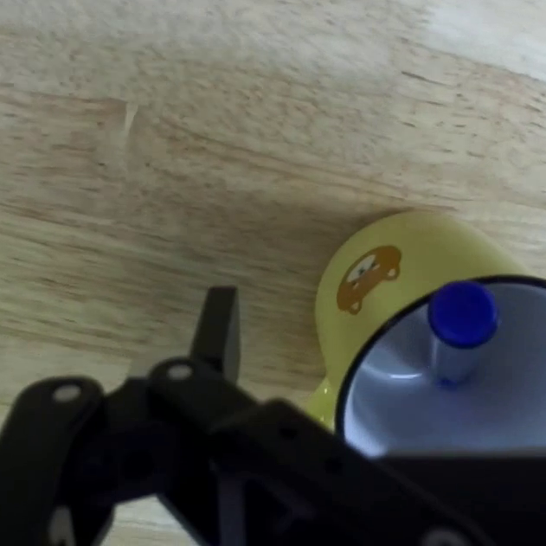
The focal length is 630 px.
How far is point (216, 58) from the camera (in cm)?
24.0
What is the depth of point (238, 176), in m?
0.26
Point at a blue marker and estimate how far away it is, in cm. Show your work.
Pixel: (465, 316)
Edge pixels: (434, 334), (494, 331)
Size in the image = sqrt((494 - 434)**2 + (334 - 331)**2) = 60 px
Physical size ~ 1.7 cm
Distance from the camera = focal length * physical size / size in the image = 630 * 1.7 / 60 = 17.9 cm
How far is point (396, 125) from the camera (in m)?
0.26
